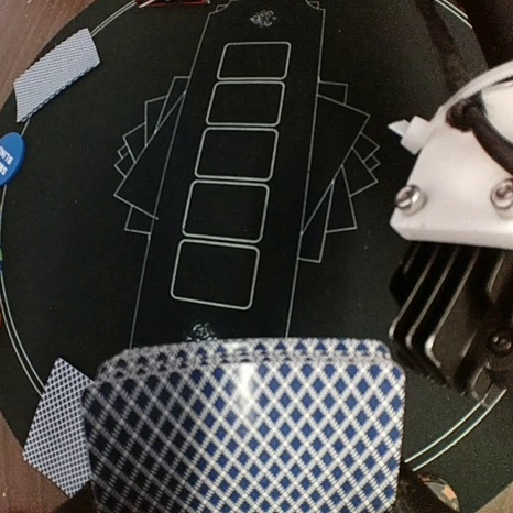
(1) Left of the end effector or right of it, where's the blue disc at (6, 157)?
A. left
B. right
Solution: A
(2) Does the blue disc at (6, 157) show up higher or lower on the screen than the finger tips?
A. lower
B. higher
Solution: B
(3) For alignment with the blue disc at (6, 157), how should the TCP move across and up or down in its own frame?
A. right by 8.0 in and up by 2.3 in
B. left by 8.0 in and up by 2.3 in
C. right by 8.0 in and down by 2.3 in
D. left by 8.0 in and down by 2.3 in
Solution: B
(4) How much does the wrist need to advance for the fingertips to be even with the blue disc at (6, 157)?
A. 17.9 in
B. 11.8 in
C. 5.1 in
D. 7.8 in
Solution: D
